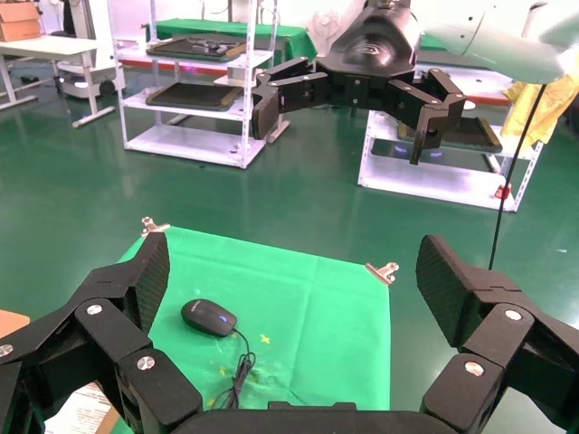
Question: Can you estimate how far the surface at 347,204 is from the surface at 334,270? Answer in m. Answer in a sentence.
Answer: It comes to 1.47 metres.

Question: How far from the camera would you say the surface at 99,190 is? Answer in m. Answer in a sentence.
Answer: I'd estimate 2.24 metres.

Question: For the surface at 93,196 and the surface at 334,270, whose distance to the camera is larger? Answer in a sentence.
Answer: The surface at 93,196, it's more distant.

Question: In this picture, how far from the camera is the surface at 347,204? Answer in m. Tell me briefly.
Answer: Roughly 2.30 metres from the viewpoint.

Question: What distance is the surface at 223,293 from the camera at? Answer in m. Answer in a sentence.
Answer: The depth is 0.78 metres.

Question: Measure how far the surface at 223,293 and the surface at 99,190 are from each other. Answer in m. Tell me briefly.
Answer: Roughly 1.79 metres.

Question: In three-dimensional space, how far apart are the surface at 6,212 and the surface at 93,196? Answer in m. Tell me briefly.
Answer: Roughly 0.43 metres.

Question: Where along the depth axis is the surface at 6,212, counting from the camera? Answer in m. Tell me briefly.
Answer: Maybe 2.00 metres.

